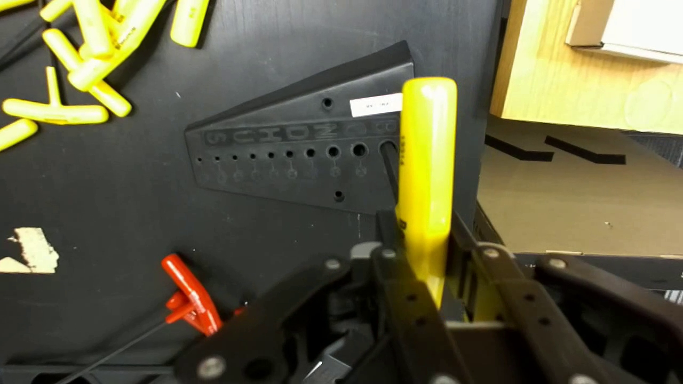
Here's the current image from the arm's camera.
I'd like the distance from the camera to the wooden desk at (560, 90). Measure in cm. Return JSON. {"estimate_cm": 31.4}
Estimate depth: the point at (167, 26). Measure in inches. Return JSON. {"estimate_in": 12.4}
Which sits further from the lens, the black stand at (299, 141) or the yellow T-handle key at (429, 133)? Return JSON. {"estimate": "black stand"}
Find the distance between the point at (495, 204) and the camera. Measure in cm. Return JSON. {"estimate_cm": 60.9}
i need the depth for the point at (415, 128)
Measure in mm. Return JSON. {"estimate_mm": 140}
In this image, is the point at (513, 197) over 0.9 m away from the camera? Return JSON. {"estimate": false}
